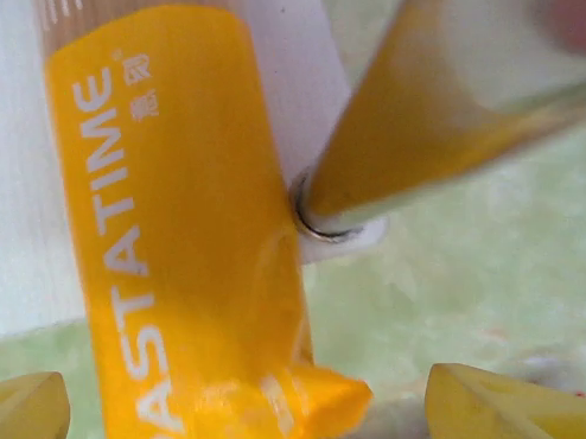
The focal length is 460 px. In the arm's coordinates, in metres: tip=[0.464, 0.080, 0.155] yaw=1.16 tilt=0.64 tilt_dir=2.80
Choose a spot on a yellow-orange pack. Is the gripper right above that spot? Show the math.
Yellow-orange pack: pixel (165, 233)
Spot straight below the gripper: (253, 367)
Gap right in the picture ≈ -0.026 m
Gap up in the picture ≈ 0.039 m
Picture right, in the arm's axes = (cos(yaw), sin(yaw)) = (cos(1.16), sin(1.16)) = (0.399, 0.917)
Picture up, in the arm's axes = (-sin(yaw), cos(yaw)) = (-0.917, 0.399)
Move = gap right × picture right + gap up × picture up = -0.026 × (0.399, 0.917) + 0.039 × (-0.917, 0.399) = (-0.046, -0.008) m
New position = tip + move = (0.464, 0.080) + (-0.046, -0.008) = (0.418, 0.072) m
Length of the move = √((-0.046)² + (-0.008)²) = 0.047 m
Lined up (within 0.02 m)? 0.047 ≥ 0.02, so no
